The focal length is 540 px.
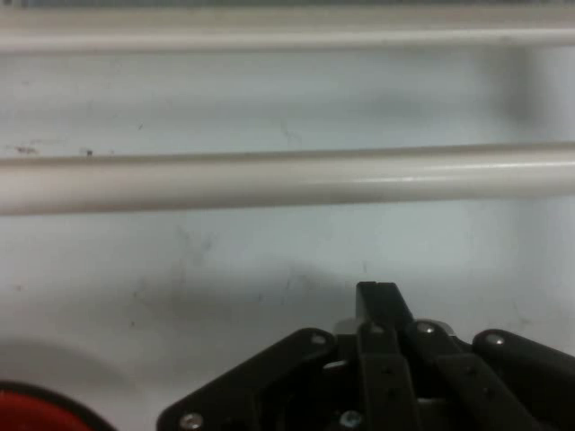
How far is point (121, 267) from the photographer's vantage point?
29.0cm

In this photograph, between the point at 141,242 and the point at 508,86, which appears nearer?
the point at 141,242

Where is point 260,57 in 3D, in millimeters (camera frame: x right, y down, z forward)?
(-19, -107, 369)

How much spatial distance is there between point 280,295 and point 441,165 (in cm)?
13.2

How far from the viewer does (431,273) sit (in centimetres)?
29.6

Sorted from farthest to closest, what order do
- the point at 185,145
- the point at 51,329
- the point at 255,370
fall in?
1. the point at 185,145
2. the point at 51,329
3. the point at 255,370

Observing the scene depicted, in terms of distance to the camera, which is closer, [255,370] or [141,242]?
[255,370]

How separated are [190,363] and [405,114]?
202 millimetres

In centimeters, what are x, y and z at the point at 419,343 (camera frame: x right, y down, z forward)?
(3.1, 3.1, 13.0)

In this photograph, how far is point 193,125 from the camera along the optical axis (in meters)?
0.340

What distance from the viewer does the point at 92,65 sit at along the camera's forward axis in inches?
14.18

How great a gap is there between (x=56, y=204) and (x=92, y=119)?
7.14 inches

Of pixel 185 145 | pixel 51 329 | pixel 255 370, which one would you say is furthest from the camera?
pixel 185 145

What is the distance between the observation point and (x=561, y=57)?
1.247 feet

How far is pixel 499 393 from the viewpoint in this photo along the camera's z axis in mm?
103

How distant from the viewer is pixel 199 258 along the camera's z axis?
0.968 ft

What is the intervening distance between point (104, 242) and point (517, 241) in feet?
0.750

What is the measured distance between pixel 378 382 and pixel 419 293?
0.191 m

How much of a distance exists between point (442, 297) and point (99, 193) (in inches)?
7.49

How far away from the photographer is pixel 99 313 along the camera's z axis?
0.278 m

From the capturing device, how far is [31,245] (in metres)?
0.294

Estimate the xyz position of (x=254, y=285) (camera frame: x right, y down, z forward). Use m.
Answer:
(-0.018, 0.037, 0.288)
